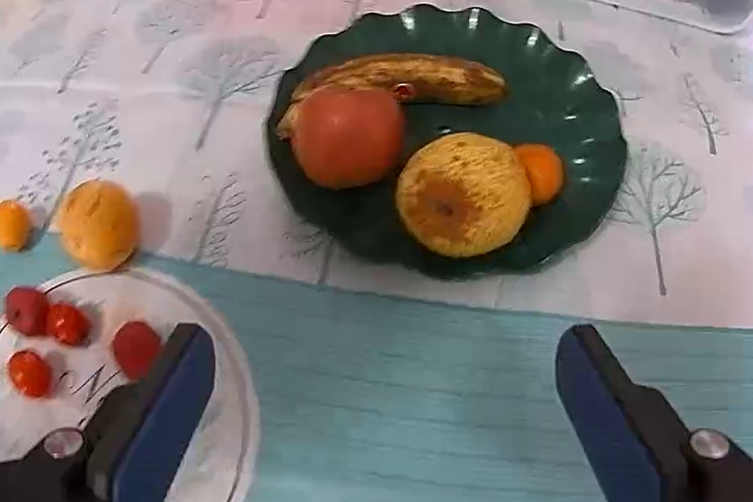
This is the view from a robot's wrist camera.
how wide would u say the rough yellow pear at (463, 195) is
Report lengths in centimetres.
7.0 cm.
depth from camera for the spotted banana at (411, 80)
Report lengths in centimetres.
36.3 cm.
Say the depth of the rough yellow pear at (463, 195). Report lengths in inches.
10.6 in.
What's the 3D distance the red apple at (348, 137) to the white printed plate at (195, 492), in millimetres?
210 mm.
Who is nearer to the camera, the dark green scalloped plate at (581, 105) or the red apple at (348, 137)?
The red apple.
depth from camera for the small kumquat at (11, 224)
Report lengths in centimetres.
30.7 cm.
